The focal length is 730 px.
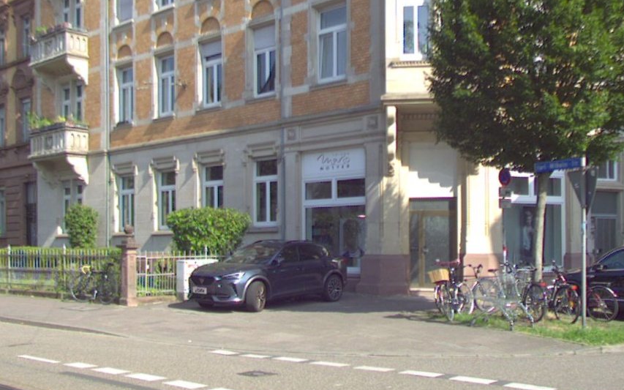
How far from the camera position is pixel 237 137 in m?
23.5

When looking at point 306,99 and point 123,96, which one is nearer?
point 306,99

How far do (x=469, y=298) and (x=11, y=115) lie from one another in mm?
25802

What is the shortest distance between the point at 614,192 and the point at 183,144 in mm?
14028

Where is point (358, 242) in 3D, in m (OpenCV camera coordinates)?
(1.32, 1.32, 20.68)

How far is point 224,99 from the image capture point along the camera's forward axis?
24.0 meters

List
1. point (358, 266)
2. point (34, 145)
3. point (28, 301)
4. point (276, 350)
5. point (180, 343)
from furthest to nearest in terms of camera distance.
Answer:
point (34, 145), point (358, 266), point (28, 301), point (180, 343), point (276, 350)

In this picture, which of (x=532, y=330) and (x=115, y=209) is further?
(x=115, y=209)

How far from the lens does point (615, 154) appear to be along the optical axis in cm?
1411

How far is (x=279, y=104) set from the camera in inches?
882

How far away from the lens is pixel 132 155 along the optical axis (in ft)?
89.6

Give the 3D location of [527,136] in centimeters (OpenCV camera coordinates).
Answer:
(386, -102, 1333)

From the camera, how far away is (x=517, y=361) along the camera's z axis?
31.9 feet

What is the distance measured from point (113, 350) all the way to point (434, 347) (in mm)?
4861

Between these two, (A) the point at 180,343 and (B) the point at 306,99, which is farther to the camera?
(B) the point at 306,99

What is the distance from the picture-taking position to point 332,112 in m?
20.7

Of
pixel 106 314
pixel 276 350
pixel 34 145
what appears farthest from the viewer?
pixel 34 145

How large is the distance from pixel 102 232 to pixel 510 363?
2162 cm

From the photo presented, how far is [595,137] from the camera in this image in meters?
13.5

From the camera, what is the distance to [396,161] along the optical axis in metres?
19.7

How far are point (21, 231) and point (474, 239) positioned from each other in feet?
72.2

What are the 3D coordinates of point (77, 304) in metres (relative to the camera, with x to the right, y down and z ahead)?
(-5.77, 2.61, 17.67)

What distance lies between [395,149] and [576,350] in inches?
367
